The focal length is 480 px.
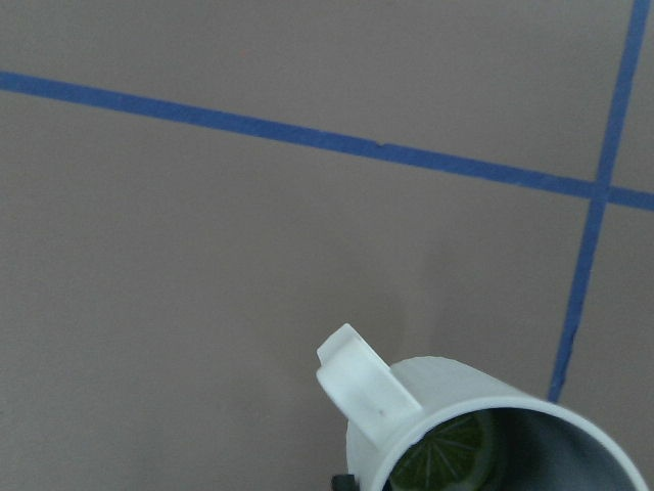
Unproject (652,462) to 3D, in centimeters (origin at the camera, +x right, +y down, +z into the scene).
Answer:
(20.3, 13.4, 29.5)

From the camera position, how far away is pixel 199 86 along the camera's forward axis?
26.8 cm

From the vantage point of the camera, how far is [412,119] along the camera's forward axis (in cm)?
27.5

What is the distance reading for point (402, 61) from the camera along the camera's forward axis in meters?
0.273

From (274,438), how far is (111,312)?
0.120 metres

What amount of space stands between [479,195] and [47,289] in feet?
0.838

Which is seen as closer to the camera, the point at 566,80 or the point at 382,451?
the point at 382,451

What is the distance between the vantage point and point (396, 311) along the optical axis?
0.282 m

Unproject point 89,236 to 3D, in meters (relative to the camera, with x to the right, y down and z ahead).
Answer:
(-0.135, -0.007, 0.270)

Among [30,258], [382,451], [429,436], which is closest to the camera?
[382,451]

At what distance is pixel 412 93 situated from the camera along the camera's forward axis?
274 mm

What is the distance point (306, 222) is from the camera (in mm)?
276

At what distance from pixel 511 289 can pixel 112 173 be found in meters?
0.241

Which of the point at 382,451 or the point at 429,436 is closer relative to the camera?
the point at 382,451

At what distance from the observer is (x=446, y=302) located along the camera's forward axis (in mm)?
283

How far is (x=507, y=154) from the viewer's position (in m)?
0.279

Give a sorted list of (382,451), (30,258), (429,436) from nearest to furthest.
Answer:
(382,451), (429,436), (30,258)

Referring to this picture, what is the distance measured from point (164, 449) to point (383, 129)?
227 mm

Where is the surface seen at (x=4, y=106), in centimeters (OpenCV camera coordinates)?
(-18.0, -7.9, 26.3)

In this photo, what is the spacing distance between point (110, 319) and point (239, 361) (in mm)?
78

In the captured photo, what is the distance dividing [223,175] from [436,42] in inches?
5.68

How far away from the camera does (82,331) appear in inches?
10.76
